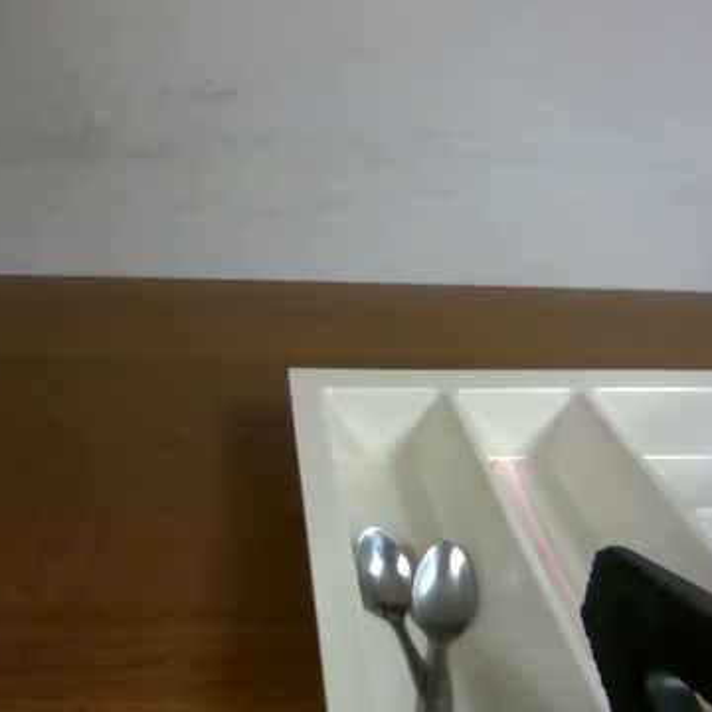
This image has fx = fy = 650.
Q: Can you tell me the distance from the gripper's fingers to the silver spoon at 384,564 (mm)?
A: 220
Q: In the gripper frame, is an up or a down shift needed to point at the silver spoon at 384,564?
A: down
